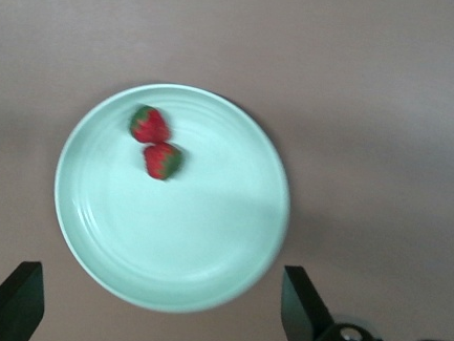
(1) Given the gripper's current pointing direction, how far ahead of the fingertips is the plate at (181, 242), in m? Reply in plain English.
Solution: The approach depth from the fingertips to the plate at (181, 242) is about 0.197m.
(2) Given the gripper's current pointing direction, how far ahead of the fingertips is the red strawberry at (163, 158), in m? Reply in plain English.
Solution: The approach depth from the fingertips to the red strawberry at (163, 158) is about 0.171m.
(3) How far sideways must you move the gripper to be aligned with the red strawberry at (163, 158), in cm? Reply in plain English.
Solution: The left-right offset of the red strawberry at (163, 158) with respect to the end effector is 1.1cm left.
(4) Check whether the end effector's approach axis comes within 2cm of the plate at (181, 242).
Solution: no
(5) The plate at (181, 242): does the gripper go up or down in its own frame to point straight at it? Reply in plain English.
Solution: To aim directly at the plate at (181, 242), the end effector must shift, in its own frame, down.
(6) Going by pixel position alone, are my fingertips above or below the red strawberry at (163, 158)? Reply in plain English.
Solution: The fingertips appear below the red strawberry at (163, 158) in the photo.
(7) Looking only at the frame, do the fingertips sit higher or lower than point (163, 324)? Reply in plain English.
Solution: The fingertips are higher in the frame.
